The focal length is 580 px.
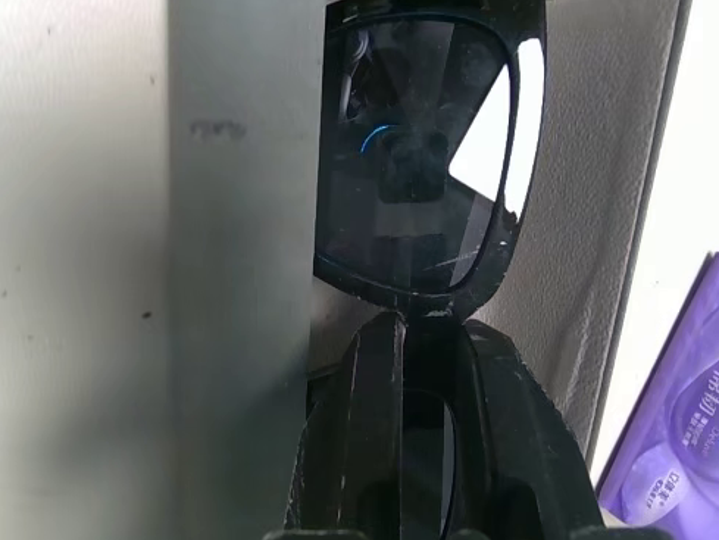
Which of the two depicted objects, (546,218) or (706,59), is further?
(706,59)

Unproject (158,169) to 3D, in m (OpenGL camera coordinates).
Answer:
(-0.040, 0.020, -0.115)

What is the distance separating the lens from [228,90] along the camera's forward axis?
0.315 feet

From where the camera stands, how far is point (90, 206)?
11.0 centimetres

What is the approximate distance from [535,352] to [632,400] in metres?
0.12

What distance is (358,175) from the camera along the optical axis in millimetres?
114

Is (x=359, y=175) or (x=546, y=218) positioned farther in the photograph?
(x=546, y=218)

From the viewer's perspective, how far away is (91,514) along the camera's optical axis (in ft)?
0.41

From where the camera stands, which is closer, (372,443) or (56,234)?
(372,443)

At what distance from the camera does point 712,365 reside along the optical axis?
0.729 ft

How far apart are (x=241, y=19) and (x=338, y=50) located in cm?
2.2

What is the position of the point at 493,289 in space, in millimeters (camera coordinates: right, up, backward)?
(27, -4, -116)

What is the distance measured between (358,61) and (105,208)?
0.06m

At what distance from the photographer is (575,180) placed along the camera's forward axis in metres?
0.13

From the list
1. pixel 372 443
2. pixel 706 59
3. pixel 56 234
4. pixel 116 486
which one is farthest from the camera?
pixel 706 59

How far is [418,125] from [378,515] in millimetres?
70

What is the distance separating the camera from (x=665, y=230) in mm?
218

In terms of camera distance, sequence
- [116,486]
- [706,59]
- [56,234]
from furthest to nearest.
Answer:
[706,59] > [116,486] > [56,234]

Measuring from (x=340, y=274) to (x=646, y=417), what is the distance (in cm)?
18.2

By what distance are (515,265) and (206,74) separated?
0.09 m

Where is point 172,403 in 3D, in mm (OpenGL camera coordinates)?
(-42, -30, -130)

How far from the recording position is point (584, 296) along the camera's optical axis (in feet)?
0.44

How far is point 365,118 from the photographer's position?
0.368ft
